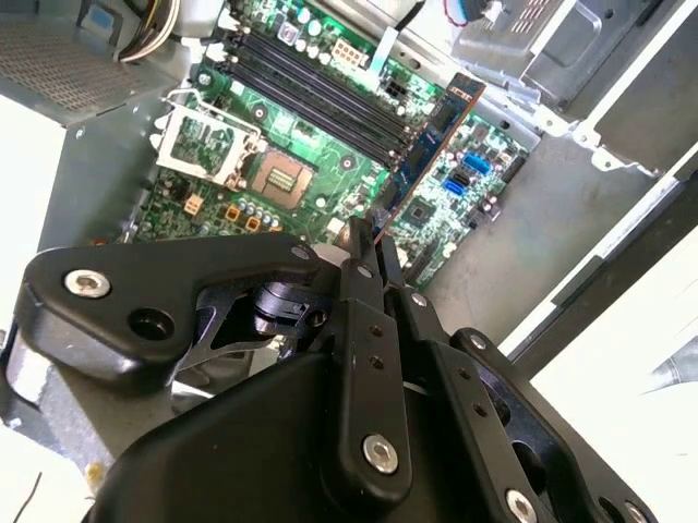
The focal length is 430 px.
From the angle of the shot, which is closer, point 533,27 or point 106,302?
point 106,302

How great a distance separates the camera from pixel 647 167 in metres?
0.195

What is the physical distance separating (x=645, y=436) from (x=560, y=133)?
794mm

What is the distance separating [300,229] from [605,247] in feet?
0.749

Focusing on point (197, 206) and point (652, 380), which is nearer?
point (197, 206)

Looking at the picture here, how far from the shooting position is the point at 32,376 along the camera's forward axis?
6.9 centimetres

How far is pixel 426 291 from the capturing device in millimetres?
392

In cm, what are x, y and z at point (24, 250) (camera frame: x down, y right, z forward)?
(-0.5, -16.0, 21.2)

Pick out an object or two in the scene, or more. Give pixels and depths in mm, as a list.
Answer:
- ram (436, 131): 152 mm

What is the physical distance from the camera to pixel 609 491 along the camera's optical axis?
0.269 ft

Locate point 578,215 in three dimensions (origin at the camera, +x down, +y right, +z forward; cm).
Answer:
(-2.8, 14.2, 26.3)

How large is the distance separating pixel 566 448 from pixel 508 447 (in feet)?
0.073

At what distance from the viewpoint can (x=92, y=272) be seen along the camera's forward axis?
2.83 inches

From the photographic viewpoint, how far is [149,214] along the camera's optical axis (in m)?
0.354

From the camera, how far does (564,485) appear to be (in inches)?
3.33

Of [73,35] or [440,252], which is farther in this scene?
[440,252]

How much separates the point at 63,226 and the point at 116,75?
0.100 metres

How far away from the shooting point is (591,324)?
22.1 cm
